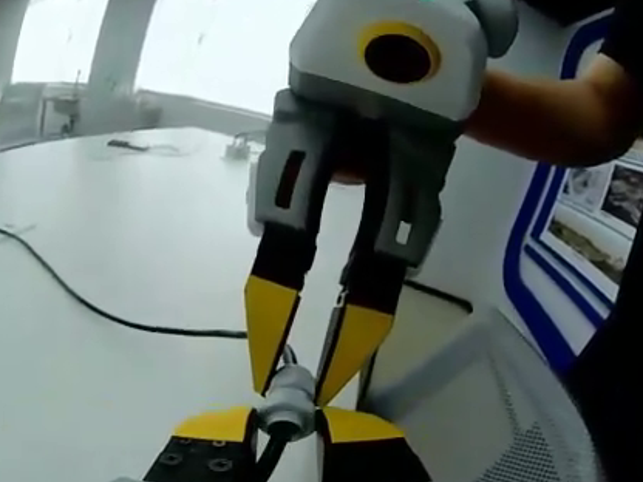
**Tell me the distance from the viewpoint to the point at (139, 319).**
331 mm.

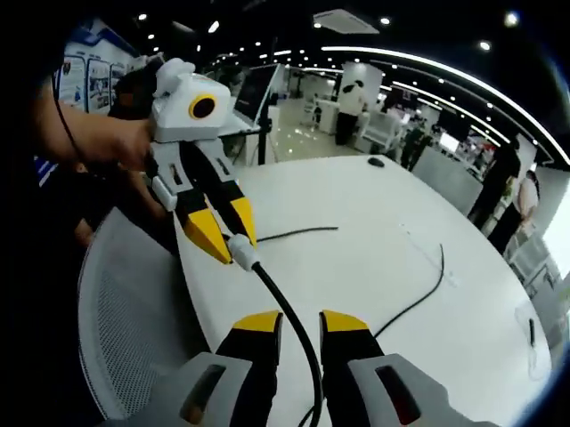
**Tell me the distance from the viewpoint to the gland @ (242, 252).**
145 mm.

